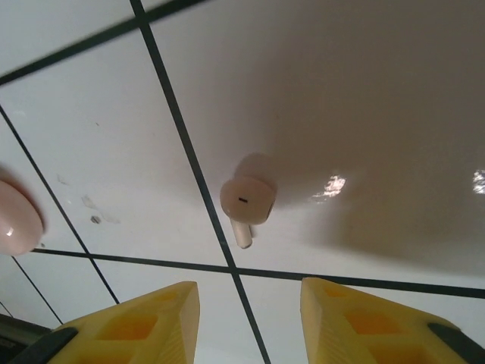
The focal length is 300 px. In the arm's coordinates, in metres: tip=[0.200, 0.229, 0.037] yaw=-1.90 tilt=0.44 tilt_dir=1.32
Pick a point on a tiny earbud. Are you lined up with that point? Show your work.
Tiny earbud: at (246, 197)
Going straight down, the gripper lands at: (276, 246)
Error right in the image ~ -0.009 m
Error up in the image ~ 0.023 m
Image right, in the arm's axes = (cos(yaw), sin(yaw)) = (cos(-1.90), sin(-1.90)) = (-0.323, -0.946)
Image up, in the arm's axes = (-sin(yaw), cos(yaw)) = (0.946, -0.323)
Move = error right * image right + error up * image up = -0.009 * (-0.323, -0.946) + 0.023 * (0.946, -0.323) = (0.025, 0.001) m
New position = tip + move = (0.200, 0.229) + (0.025, 0.001) = (0.225, 0.230) m
Distance to move = sqrt(0.025**2 + 0.001**2) = 0.025 m
Lined up (within 0.02 m)? 0.025 >= 0.02, so no
